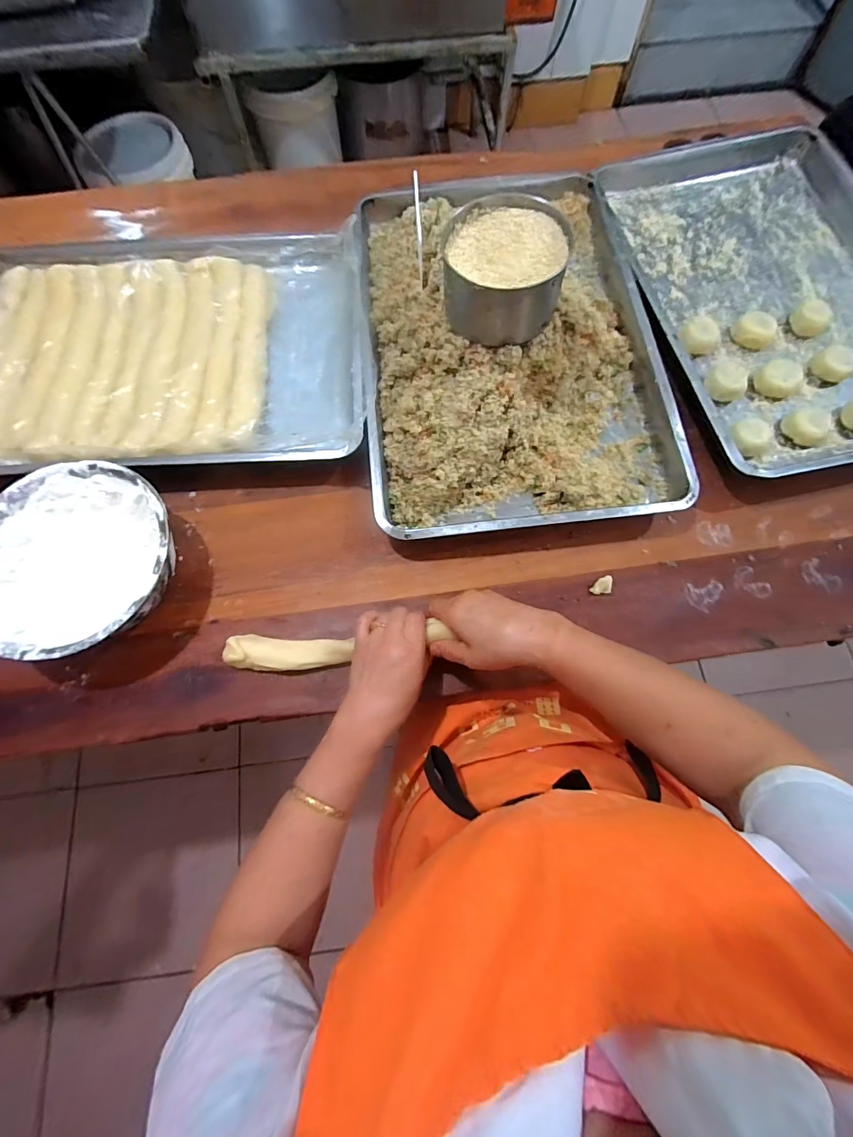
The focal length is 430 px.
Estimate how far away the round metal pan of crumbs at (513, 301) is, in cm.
48.6
